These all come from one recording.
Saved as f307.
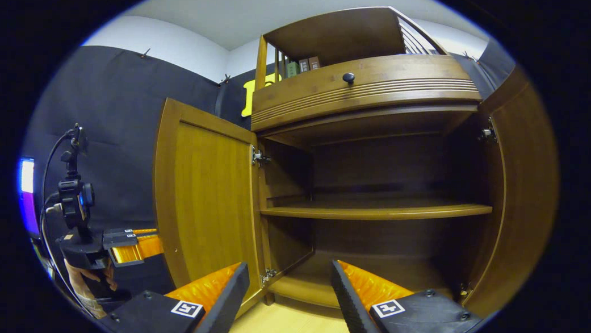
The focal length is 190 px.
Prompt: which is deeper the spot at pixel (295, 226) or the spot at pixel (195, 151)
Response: The spot at pixel (295, 226), by depth.

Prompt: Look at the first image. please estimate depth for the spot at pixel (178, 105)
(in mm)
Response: 281 mm from the camera.

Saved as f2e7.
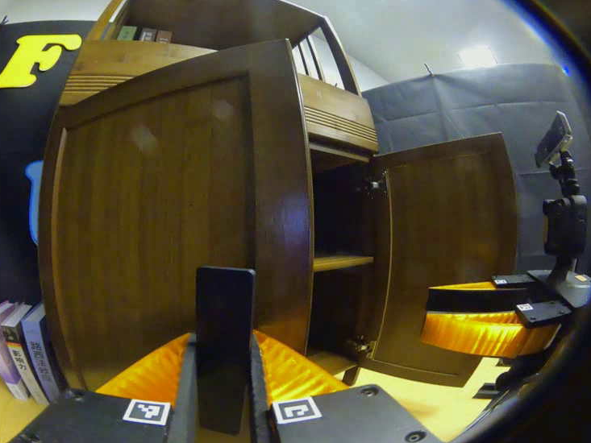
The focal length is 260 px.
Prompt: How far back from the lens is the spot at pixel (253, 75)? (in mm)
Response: It's roughly 149 mm from the lens.

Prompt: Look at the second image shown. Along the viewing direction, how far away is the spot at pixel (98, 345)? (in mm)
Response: 160 mm or so.

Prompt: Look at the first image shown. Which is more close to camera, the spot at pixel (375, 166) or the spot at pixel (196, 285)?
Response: the spot at pixel (196, 285)

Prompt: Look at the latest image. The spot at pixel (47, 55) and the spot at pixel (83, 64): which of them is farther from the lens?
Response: The spot at pixel (47, 55) is further.

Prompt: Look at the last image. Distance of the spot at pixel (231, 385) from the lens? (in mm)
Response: Close to 104 mm.

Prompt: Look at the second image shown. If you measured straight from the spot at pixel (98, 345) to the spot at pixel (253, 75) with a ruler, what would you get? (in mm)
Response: Somewhere around 289 mm.

